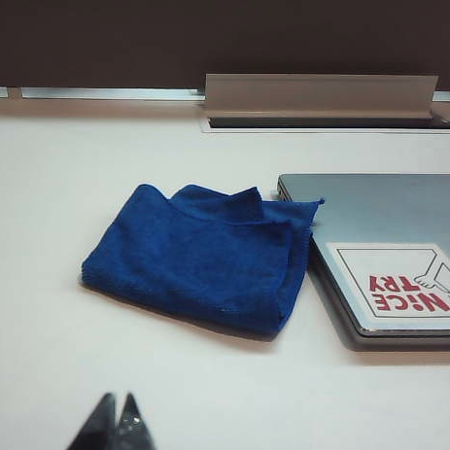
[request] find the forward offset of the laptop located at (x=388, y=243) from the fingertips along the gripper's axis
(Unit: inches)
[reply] Roughly 9.8 in ahead of the tips.
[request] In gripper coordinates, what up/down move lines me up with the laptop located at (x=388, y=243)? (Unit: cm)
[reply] It's 10.2 cm down in the gripper's frame.
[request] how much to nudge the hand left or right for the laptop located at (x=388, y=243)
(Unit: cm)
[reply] Close to 19.1 cm to the right.
